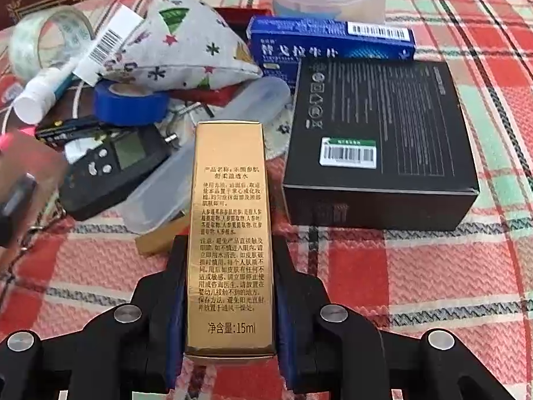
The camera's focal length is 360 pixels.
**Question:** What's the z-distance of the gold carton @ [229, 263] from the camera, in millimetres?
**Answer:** 96 millimetres

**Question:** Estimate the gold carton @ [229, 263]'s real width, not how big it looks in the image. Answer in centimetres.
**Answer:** 2.3 centimetres

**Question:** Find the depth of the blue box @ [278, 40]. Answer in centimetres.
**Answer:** 22.0 centimetres

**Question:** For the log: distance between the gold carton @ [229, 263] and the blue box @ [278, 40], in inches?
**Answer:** 6.5 inches

